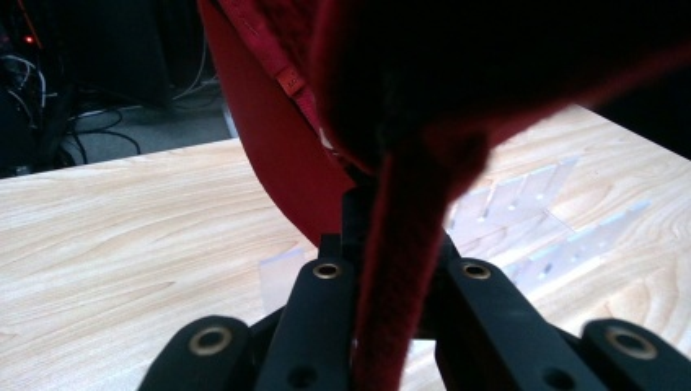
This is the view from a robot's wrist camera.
Distance from camera to the spot at <321, 289>: does it exceed 4.2 in? nope
How far is the spot at <321, 289> to the spot at <476, 266>? (Unit: inches) 1.4 in
Tell me the distance from the viewpoint to the spot at <476, 266>. (Unit: inches) 3.0 in
